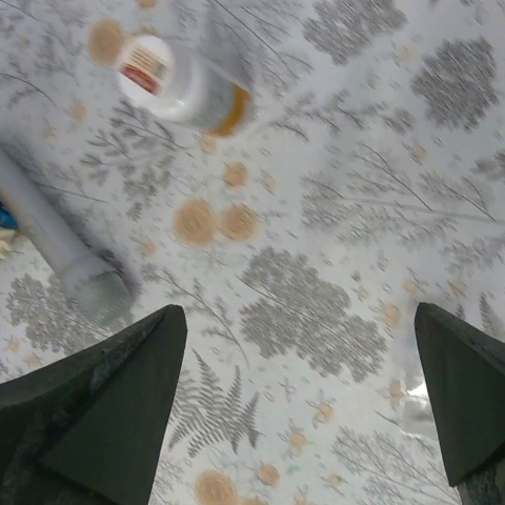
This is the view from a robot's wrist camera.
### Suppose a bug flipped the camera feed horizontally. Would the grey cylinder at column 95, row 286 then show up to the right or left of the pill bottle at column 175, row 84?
right

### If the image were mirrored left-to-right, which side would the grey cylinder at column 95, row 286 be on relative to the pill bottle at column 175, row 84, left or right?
right

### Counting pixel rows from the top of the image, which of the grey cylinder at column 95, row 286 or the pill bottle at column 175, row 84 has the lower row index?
the pill bottle

